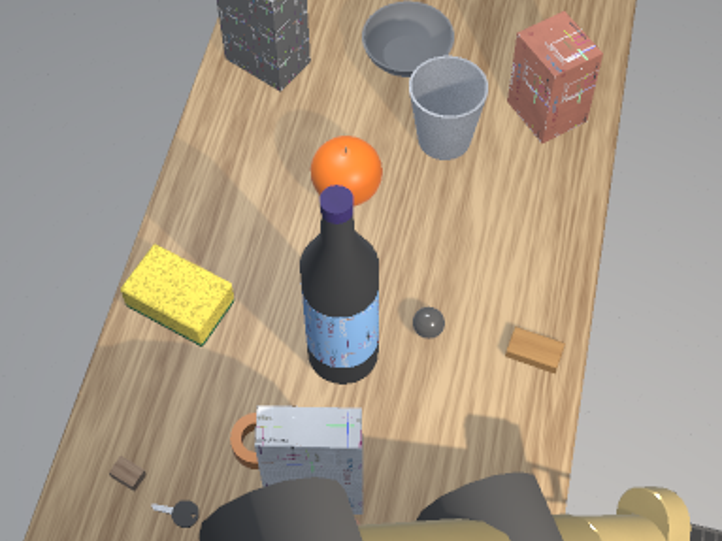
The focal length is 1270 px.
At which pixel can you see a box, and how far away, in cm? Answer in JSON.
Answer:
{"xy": [311, 447], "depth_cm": 114.3}

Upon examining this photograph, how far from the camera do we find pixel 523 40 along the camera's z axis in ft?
4.686

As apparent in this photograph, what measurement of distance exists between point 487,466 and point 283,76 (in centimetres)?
53.3

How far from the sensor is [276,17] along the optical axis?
1.439m

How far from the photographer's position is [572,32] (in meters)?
1.431

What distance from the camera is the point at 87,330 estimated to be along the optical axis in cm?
220.7

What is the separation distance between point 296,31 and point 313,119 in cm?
11.0

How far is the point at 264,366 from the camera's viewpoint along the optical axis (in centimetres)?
137.1

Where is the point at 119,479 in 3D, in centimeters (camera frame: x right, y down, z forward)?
(-24.5, 21.3, 129.6)

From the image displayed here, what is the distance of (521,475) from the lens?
0.988 meters

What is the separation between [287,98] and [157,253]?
281 mm

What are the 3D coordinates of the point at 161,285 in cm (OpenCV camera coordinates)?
(-21.7, 1.7, 137.6)

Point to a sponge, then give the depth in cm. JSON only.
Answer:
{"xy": [178, 295], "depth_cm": 137.0}

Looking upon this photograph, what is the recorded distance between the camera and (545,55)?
1415mm

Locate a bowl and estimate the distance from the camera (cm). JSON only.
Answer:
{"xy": [406, 36], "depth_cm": 159.1}

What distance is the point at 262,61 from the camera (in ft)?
5.001
